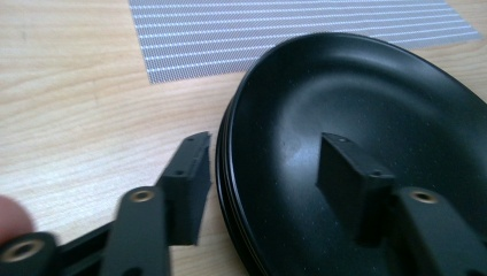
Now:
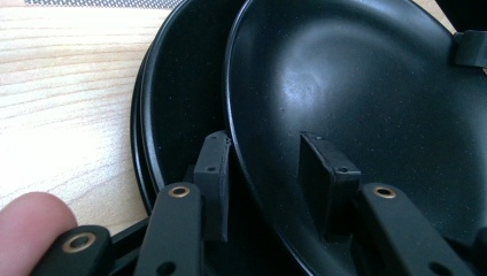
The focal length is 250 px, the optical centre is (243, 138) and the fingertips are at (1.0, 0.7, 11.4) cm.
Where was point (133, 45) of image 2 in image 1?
[214, 103]
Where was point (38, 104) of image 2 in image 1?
[156, 150]
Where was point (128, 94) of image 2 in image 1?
[211, 140]
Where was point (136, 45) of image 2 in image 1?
[216, 103]
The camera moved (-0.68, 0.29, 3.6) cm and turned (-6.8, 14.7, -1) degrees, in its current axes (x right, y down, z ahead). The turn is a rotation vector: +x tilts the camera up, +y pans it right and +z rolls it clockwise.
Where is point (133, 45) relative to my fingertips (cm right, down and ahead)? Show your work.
Same point in image 1: (214, 103)
Lens distortion: small
With the camera's turn undone = (214, 103) rotated by (6.8, -14.7, 1) degrees = (145, 67)
Disparity in y = 67 - 45 = 22 px
Pixels from centre = 67 - 138 = -71 px
Depth = (focal length × move down - pixels from centre × move ahead) / disparity = (250 × 0.29 - (-71) × 3.6) / 22 = (72.5 - (-255.6)) / 22 = 328.1 / 22 = 14.9 cm
Right of the camera = (x - centre x) × depth / focal length = (133 - 243) × 14.9 / 250 = -6.6 cm
Down from the camera = (y - centre y) × depth / focal length = (45 - 138) × 14.9 / 250 = -5.5 cm
From the fingertips = (right, down, depth) - fingertips = (-6.6, -5.5, 14.9) - (1.0, 0.7, 11.4) = (-7.6, -6.2, 3.5) cm
Is that point where the fingertips would close? no
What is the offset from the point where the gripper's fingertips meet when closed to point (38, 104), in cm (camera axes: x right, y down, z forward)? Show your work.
Same point in image 1: (156, 150)
Lens distortion: small
With the camera's turn undone = (156, 150) rotated by (6.8, -14.7, 1) degrees = (75, 117)
Disparity in x = 75 - 38 = 37 px
Pixels from centre = 75 - 243 = -168 px
Depth = (focal length × move right - pixels from centre × move ahead) / disparity = (250 × (-0.68) - (-168) × 3.6) / 37 = (-170 - (-604.8)) / 37 = 434.8 / 37 = 11.8 cm
Right of the camera = (x - centre x) × depth / focal length = (38 - 243) × 11.8 / 250 = -9.7 cm
Down from the camera = (y - centre y) × depth / focal length = (104 - 138) × 11.8 / 250 = -1.6 cm
From the fingertips = (right, down, depth) - fingertips = (-9.7, -1.6, 11.8) - (1.0, 0.7, 11.4) = (-10.7, -2.3, 0.4) cm
Is that point where the fingertips would close? no
